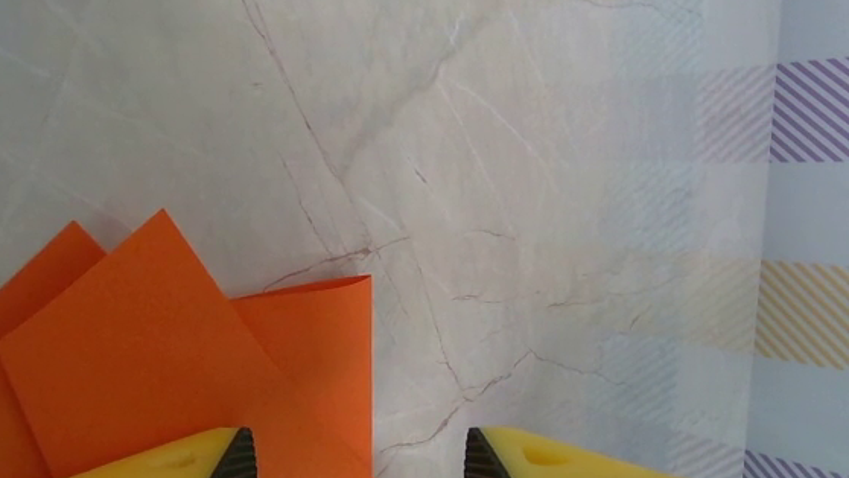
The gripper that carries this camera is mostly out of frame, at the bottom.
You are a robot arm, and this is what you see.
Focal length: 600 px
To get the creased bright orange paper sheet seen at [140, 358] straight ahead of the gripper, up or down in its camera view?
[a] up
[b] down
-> a
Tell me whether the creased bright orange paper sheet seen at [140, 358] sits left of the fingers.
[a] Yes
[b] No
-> a
